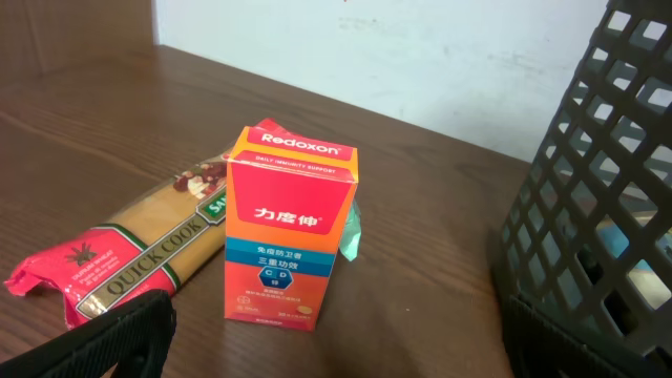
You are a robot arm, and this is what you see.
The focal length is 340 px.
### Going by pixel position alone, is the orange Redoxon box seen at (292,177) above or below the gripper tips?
Above.

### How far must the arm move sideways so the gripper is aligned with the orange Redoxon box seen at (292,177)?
Left 2.3 cm.

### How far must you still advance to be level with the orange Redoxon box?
About 9.1 cm.

